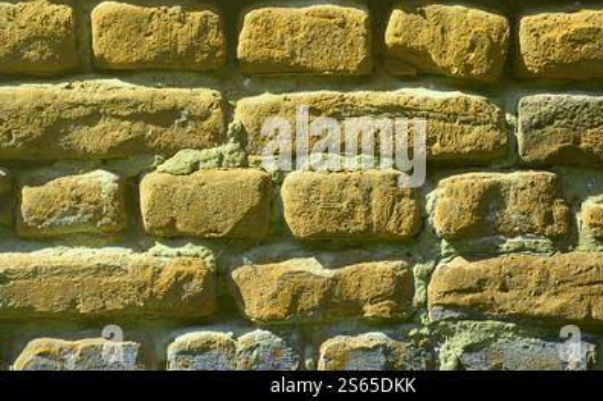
For this image, determine the depth of the spot at pixel <154, 206>.
1. 0.6 meters
2. 1.4 meters
3. 0.9 meters
4. 0.4 meters
2.

Let me check the distance from the wide brick seen at <440, 113> to the spot at pixel <154, 206>.
1. 0.5 meters
2. 0.3 meters
2.

Checking: how far is the spot at pixel <3, 84> from the spot at pixel <89, 142> (meters)? No need to be exact.
0.1 meters

